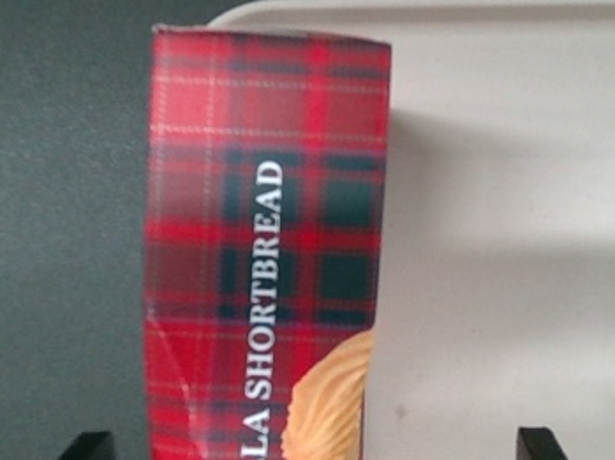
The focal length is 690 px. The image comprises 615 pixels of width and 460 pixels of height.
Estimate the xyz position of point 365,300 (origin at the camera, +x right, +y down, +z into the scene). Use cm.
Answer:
(0.9, 1.1, 10.6)

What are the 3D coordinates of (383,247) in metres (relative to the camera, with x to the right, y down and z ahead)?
(0.024, 0.006, 0.215)

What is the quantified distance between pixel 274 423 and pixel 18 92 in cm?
15.6

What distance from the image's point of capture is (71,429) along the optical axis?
0.222 meters

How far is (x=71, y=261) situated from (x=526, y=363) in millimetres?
147

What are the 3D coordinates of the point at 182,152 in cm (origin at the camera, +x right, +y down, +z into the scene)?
(-1.9, -1.2, 10.5)

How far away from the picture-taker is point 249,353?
0.107 meters

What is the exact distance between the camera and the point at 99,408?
0.221 m

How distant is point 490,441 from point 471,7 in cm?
13.7

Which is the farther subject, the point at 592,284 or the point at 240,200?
the point at 592,284

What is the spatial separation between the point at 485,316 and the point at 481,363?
15mm

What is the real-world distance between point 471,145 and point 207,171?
0.128m

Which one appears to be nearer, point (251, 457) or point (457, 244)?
point (251, 457)

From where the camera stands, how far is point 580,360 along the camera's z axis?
0.214 metres

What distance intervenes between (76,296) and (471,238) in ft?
0.411

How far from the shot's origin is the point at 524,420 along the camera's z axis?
0.708 feet

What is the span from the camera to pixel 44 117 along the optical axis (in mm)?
218

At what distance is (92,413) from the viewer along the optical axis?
22.2 centimetres

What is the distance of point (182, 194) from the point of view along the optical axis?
0.106 metres

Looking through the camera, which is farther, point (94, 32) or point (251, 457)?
point (94, 32)

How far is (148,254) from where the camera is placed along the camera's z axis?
10.6 cm
